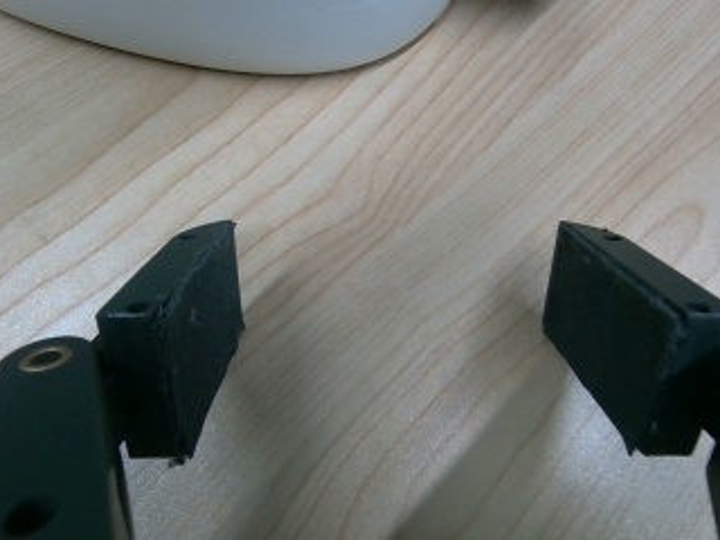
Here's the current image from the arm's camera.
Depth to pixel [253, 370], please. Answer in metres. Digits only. 0.101
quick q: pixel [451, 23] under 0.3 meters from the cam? Yes
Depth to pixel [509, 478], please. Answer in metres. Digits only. 0.092
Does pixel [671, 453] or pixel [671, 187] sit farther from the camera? pixel [671, 187]
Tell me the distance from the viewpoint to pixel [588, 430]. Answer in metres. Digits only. 0.096
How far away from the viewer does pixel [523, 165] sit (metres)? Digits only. 0.124
